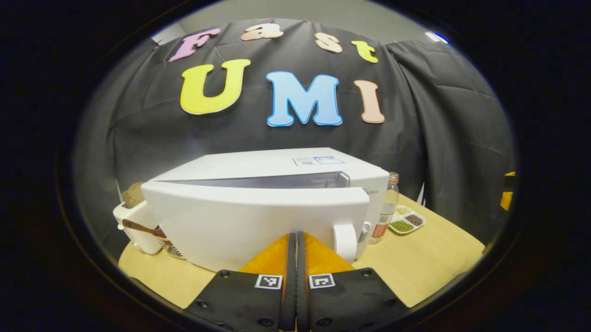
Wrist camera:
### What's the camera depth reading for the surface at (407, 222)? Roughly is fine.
0.38 m

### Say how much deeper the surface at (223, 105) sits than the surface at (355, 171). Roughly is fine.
0.33 m

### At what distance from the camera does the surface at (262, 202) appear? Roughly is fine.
0.13 m

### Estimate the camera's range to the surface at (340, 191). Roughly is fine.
0.15 m

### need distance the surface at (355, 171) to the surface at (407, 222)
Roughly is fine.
0.42 m

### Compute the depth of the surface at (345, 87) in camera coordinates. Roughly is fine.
0.66 m

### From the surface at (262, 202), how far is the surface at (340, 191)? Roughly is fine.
0.08 m

